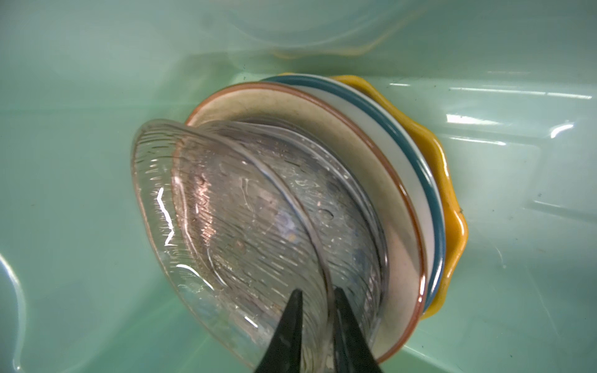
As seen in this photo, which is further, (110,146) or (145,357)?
(145,357)

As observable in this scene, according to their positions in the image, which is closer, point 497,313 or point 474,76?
point 474,76

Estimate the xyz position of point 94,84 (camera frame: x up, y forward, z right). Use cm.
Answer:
(4.7, 10.6, -11.0)

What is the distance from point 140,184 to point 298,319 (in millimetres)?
132

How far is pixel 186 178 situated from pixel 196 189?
0.034 ft

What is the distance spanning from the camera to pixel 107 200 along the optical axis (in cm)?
12.9

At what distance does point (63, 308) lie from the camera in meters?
0.124

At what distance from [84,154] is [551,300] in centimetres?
28.2

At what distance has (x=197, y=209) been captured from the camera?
133 mm

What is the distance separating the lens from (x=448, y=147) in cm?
12.7

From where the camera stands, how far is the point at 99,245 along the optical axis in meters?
0.131

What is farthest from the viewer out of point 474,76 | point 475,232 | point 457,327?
point 457,327

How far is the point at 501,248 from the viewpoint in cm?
13.0

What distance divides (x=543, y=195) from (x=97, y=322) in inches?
11.15

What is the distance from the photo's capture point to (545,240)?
0.119 metres

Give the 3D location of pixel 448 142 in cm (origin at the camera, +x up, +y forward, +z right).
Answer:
(2.2, 12.6, 8.3)

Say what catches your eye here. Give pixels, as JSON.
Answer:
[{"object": "cream plate", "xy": [291, 107]}, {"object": "top glass plate", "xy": [226, 210]}, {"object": "white plate", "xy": [419, 188]}, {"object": "yellow wavy plate", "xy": [451, 207]}]

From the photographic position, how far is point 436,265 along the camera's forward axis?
0.111 meters
